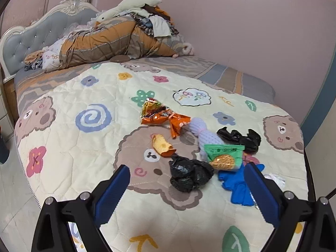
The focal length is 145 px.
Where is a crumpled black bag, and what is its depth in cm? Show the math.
Location: (190, 173)
Endpoints: (170, 170), (209, 180)
Size in pixels = √((209 − 170)² + (180 − 170)²) = 40 px
True size ≈ 6.6 cm
Distance from the camera = focal length × true size / size in pixels = 145 × 6.6 / 40 = 23.9 cm
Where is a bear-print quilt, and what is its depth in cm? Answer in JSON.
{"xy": [96, 153], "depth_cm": 26.1}
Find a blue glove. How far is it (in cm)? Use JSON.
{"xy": [236, 188], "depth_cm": 25.1}
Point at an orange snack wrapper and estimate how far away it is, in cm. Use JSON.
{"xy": [160, 115], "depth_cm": 37.1}
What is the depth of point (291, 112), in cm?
146.6
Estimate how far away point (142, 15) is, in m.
1.049
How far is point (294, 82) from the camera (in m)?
1.291
